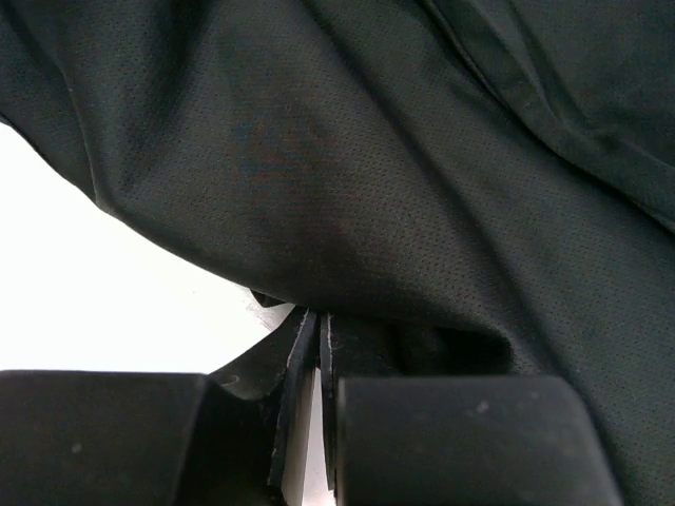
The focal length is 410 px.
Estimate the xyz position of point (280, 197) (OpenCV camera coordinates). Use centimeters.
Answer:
(-1.9, -2.0, 13.5)

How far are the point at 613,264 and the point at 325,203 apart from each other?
0.10 m

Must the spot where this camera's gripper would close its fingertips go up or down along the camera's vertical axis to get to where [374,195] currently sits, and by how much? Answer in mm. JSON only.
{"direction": "up", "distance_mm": 36}

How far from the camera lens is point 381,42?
0.15 m

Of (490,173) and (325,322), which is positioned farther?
(490,173)

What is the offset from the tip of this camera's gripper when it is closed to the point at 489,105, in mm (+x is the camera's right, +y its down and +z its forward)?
(63, -74, 5)

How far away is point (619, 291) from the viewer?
14.3cm

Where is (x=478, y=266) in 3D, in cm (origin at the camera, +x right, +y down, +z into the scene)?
(4.5, 0.2, 13.1)

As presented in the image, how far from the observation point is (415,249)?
0.406ft

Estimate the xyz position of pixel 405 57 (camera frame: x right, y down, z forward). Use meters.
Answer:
(0.025, -0.075, 0.152)

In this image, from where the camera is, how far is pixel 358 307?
0.13m

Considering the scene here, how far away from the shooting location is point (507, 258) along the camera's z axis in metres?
0.14

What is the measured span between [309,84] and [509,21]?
77 mm

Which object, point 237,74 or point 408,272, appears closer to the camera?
point 408,272

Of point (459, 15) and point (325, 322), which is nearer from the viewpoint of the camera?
point (325, 322)

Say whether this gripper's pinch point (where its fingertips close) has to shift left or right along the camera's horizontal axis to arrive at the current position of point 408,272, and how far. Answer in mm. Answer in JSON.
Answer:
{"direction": "right", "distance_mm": 27}

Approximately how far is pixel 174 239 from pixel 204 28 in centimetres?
7.7

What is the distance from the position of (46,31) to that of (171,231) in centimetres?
8.3

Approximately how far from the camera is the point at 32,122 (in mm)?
147

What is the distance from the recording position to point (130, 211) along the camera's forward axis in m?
0.13

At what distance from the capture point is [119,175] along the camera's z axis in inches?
5.30

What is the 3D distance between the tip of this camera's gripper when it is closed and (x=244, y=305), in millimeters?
28

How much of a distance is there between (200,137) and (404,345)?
0.10m

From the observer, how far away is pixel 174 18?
14.1 cm

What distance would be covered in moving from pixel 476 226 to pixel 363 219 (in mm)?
44
